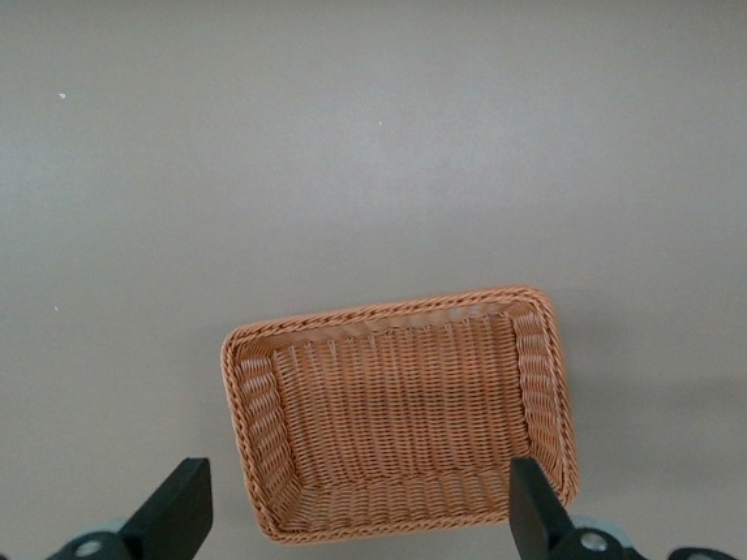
* **the brown basket at pixel (385,416) fingertip range:** 0.418 m
